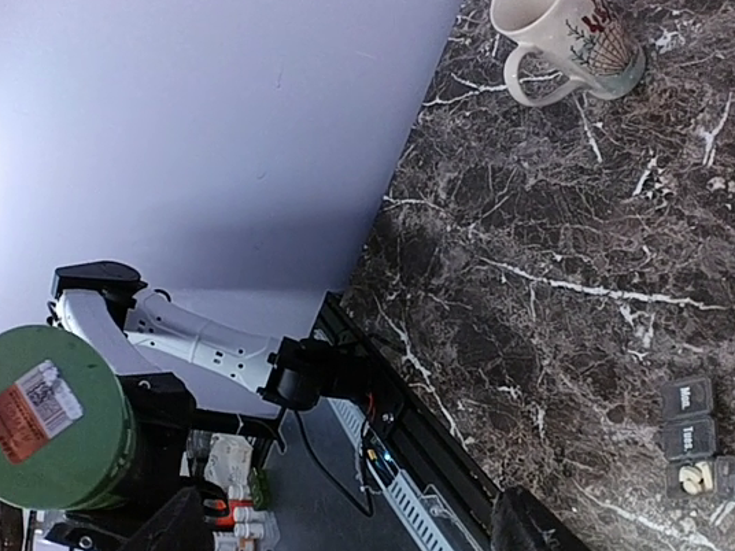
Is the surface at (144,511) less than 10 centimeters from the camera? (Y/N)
N
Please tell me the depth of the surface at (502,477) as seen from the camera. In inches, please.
~16.2 inches
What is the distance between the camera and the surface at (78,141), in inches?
~22.2 inches
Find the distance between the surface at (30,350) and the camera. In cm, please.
~10.1 centimeters
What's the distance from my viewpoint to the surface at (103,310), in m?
~0.456 meters
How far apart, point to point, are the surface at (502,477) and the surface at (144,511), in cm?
~33.3 centimeters
